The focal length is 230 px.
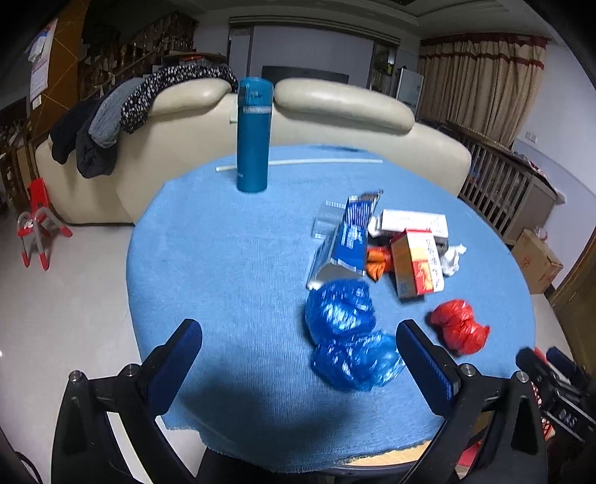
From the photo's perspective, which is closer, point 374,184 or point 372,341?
point 372,341

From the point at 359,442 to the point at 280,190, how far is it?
0.44m

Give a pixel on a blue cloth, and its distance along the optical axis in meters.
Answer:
(231, 268), 0.282 meters

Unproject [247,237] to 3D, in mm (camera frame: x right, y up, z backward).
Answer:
(-74, 26, -331)

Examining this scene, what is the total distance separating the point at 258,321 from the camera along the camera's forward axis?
230 millimetres

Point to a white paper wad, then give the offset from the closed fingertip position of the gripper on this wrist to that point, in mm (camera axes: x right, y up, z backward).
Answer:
(453,257), offset (243, 32, -167)

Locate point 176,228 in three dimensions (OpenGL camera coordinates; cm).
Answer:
(-19.3, 4.4, -32.9)

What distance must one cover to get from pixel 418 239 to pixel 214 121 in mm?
778

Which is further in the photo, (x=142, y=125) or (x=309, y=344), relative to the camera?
(x=142, y=125)

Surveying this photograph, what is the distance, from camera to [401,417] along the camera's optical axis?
16.0 centimetres

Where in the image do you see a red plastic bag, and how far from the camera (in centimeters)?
[460, 330], 19.6 centimeters

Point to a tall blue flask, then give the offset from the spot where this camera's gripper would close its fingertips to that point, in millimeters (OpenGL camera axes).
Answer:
[253, 134], offset (-77, 250, -231)

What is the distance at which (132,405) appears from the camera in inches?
1.75

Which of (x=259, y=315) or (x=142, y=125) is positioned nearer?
(x=259, y=315)

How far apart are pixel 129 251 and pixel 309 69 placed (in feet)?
15.17

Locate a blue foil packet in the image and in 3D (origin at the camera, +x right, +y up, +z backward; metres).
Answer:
[348, 242], at (0.059, 0.015, -0.258)

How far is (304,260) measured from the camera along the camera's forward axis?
0.31 meters

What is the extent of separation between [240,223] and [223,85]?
697 millimetres

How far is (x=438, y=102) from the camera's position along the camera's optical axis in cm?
265.1

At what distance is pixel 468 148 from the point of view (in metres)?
1.70

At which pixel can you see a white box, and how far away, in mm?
(412, 222), 301 mm

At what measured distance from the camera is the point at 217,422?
0.15m

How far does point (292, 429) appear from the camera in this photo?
0.15 m
